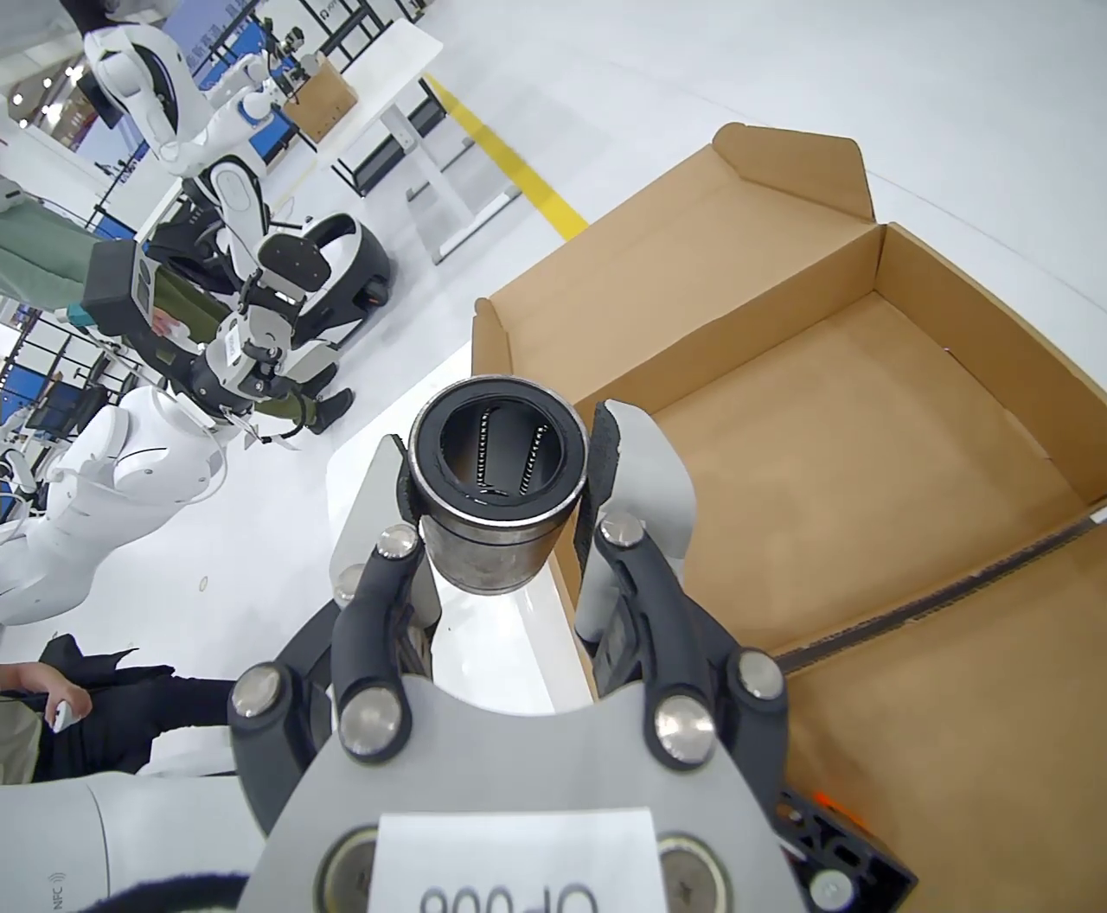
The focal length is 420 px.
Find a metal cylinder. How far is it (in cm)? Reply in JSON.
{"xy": [497, 451], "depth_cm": 13.6}
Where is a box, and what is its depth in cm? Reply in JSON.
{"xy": [324, 99], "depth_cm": 151.1}
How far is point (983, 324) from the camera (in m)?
0.22
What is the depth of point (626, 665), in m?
0.08
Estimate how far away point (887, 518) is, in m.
0.26
